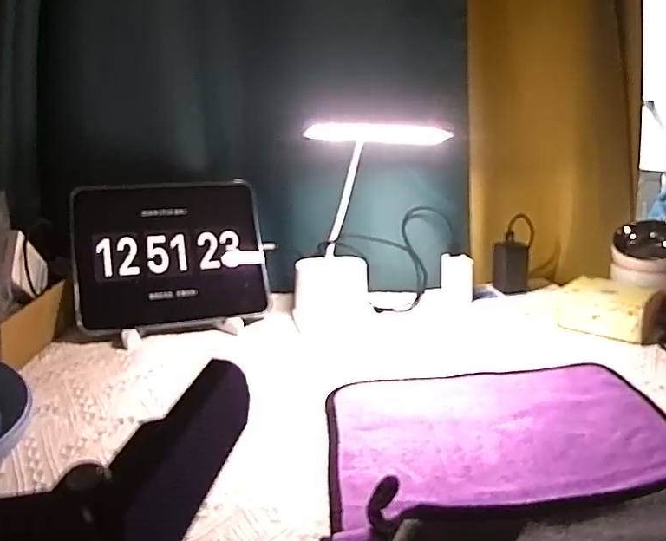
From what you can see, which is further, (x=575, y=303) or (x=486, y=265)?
(x=486, y=265)

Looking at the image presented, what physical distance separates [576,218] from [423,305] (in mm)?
255

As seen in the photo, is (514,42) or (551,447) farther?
(514,42)

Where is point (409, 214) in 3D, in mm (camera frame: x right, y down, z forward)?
(105, -77, 719)

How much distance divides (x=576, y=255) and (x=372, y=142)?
13.55 inches

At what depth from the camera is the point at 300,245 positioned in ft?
2.447

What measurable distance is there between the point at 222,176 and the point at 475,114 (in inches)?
14.18

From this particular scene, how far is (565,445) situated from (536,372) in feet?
0.455

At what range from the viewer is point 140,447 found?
0.089m

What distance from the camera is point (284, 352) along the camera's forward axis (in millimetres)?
602

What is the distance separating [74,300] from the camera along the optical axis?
0.628 metres

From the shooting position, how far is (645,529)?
0.260 meters

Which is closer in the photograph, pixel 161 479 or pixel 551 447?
pixel 161 479

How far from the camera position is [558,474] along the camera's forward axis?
356mm

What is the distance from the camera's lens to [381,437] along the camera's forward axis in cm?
43.0

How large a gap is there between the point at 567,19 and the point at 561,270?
37.1 cm

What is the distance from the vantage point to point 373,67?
65.1 cm

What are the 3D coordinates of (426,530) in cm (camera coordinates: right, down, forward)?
(4.3, 14.1, 26.0)

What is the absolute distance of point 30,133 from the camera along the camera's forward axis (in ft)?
2.094

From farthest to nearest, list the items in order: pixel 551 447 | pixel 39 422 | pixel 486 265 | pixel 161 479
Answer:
pixel 486 265, pixel 39 422, pixel 551 447, pixel 161 479

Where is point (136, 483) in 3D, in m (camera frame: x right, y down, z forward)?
(-0.035, 0.036, 0.081)

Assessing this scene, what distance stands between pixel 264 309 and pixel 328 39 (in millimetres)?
353

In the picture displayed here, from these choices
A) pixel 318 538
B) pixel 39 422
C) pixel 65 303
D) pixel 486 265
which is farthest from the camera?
pixel 486 265
